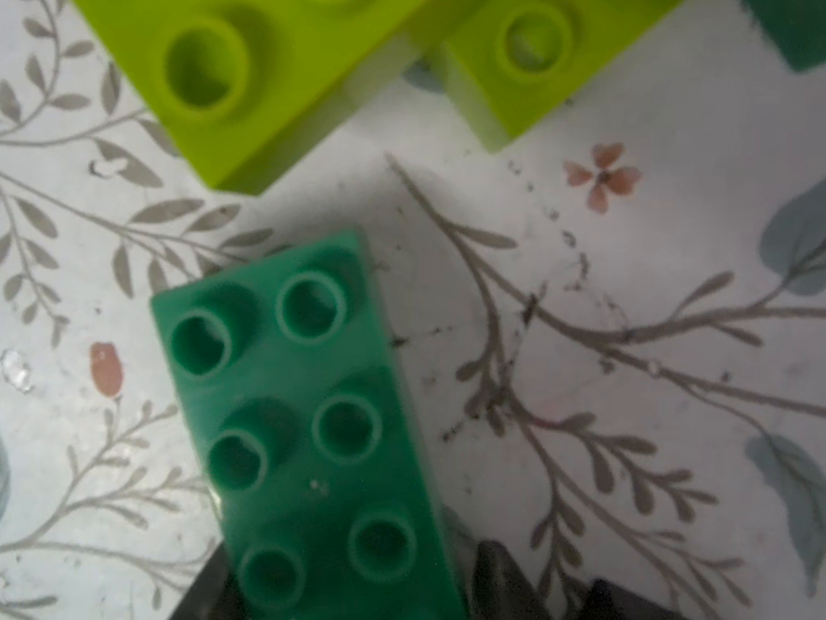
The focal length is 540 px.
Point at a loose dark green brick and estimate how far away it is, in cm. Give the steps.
Position in the image: (303, 431)
Edges: (219, 512), (417, 453)
Apparent size = √((417 - 219)² + (512 - 453)²) = 207 px
Physical size ≈ 3.0 cm
Distance from the camera = focal length · physical size / apparent size = 540 · 3.0 / 207 = 7.8 cm
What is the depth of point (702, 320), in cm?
9.1
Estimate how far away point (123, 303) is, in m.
0.10
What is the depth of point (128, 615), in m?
0.10
